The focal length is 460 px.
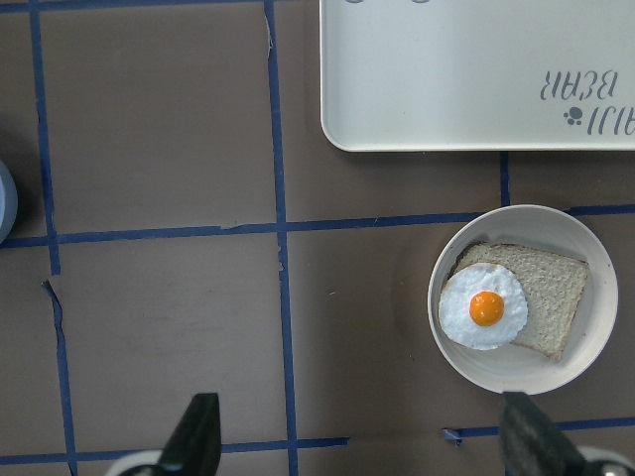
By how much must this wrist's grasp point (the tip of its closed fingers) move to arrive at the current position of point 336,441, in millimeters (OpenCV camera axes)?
(5, 168, 347)

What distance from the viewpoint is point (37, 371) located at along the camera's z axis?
0.496 metres

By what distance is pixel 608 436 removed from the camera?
515 mm

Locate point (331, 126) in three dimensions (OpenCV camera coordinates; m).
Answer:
(0.010, -0.117, 0.483)

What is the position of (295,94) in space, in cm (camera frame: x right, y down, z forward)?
(-2.8, -15.0, 48.2)

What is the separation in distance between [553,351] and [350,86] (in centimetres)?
35.2

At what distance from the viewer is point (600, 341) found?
18.93 inches

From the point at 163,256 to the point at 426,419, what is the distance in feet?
1.110

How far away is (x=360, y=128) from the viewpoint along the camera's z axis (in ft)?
1.589

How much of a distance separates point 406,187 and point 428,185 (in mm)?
24

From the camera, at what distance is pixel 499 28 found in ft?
1.579

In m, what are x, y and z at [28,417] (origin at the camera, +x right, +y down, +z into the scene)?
(-0.321, 0.198, 0.499)

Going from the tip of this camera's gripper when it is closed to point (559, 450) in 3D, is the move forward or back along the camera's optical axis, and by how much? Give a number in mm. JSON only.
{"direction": "back", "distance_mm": 49}

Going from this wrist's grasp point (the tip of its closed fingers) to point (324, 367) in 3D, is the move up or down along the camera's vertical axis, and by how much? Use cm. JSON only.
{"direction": "down", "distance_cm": 8.4}

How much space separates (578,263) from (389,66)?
0.935 ft

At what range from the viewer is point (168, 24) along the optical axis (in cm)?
47.5

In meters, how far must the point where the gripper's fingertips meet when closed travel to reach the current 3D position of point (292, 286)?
0.338

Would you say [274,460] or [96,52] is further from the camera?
[274,460]

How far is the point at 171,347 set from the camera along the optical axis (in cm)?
49.7

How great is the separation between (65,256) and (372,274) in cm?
32.8

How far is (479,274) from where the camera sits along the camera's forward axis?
472mm

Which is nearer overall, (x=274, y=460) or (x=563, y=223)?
(x=563, y=223)

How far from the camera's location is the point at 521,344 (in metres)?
0.485

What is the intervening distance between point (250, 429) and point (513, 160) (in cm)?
41.0
